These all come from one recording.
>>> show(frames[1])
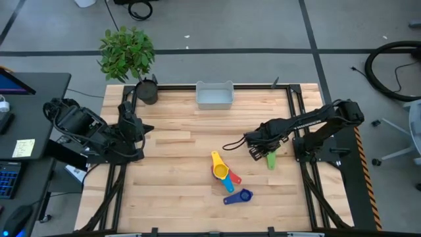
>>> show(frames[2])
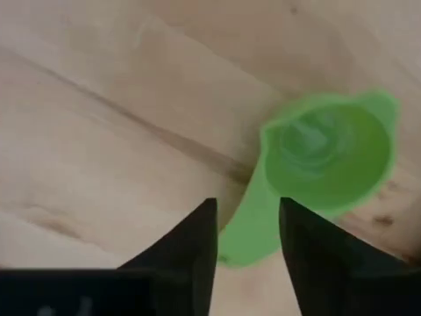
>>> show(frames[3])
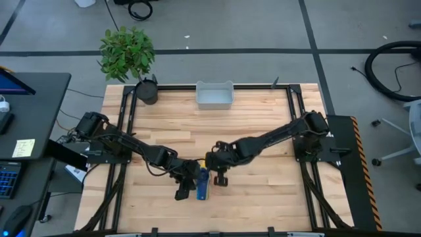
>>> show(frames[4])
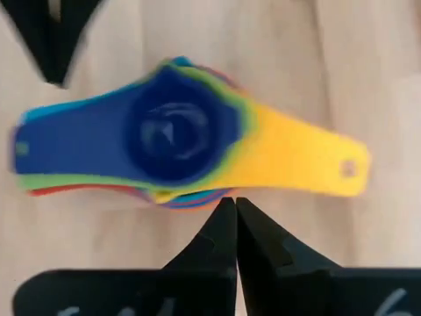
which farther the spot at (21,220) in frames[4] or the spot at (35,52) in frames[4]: spot at (21,220) in frames[4]
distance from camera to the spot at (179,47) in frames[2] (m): 0.136
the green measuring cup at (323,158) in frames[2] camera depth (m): 0.152
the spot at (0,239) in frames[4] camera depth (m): 0.213
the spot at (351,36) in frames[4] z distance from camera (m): 0.222
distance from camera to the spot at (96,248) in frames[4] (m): 0.208
